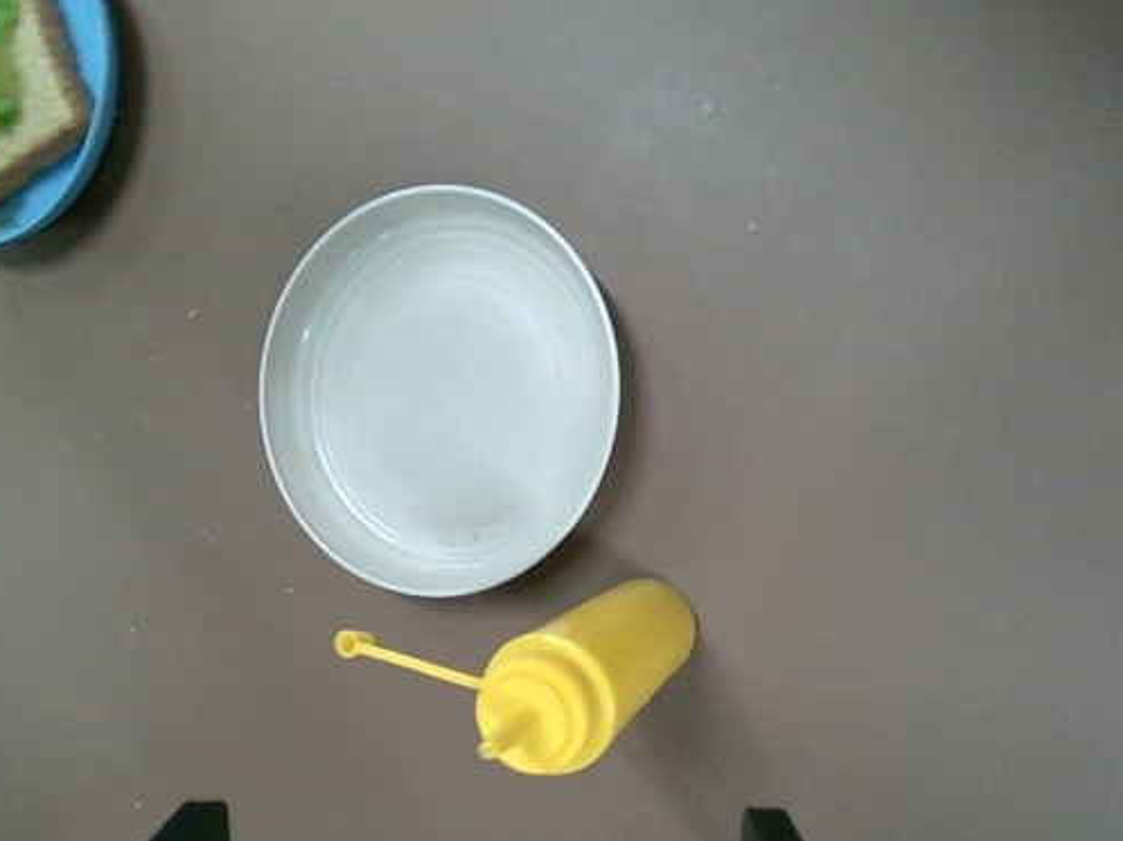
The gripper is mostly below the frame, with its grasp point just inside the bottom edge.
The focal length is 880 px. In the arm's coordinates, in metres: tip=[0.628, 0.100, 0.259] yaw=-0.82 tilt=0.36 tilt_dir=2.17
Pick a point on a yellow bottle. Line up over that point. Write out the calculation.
Yellow bottle: at (562, 686)
Spot straight below the gripper: (714, 604)
Offset right in the picture ≈ -0.024 m
Offset up in the picture ≈ -0.002 m
Picture right, in the arm's axes = (cos(yaw), sin(yaw)) = (cos(-0.82), sin(-0.82)) = (0.682, -0.731)
Picture up, in the arm's axes = (-sin(yaw), cos(yaw)) = (0.731, 0.682)
Move = offset right · picture right + offset up · picture up = -0.024 · (0.682, -0.731) + (-0.002) · (0.731, 0.682) = (-0.018, 0.016) m
Goal = tip + move = (0.628, 0.100) + (-0.018, 0.016) = (0.610, 0.116) m
Length of the move = √((-0.018)² + 0.016²) = 0.024 m
Lined up already (within 0.02 m)? 0.024 ≥ 0.02, so no
